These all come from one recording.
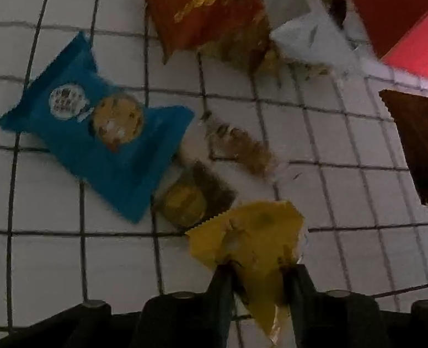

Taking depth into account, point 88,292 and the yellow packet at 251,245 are 9.6 cm apart.
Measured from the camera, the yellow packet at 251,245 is 13.7 cm away.
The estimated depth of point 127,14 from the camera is 27.8 cm.
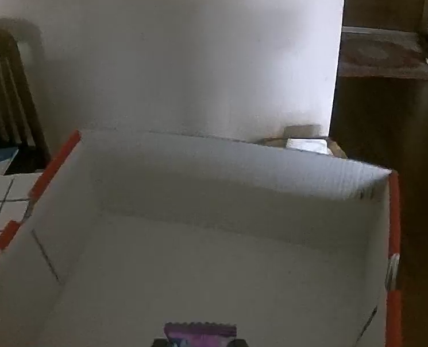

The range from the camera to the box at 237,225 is 39.1 cm.
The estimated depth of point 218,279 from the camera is 36.7 cm.
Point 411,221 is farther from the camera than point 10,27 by 42.3 cm.
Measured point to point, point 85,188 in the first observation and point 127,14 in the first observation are 13.9 cm apart.
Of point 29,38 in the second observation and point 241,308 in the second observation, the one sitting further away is point 29,38 in the second observation.
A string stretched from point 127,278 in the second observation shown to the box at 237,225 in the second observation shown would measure 11.2 cm.
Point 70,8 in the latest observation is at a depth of 97.6 cm.
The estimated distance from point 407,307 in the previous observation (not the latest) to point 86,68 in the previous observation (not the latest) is 24.8 cm.
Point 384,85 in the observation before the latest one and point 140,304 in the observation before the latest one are 28.4 cm apart.
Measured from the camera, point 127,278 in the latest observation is 37.2 cm away.
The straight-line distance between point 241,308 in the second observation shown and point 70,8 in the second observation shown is 90.8 cm.
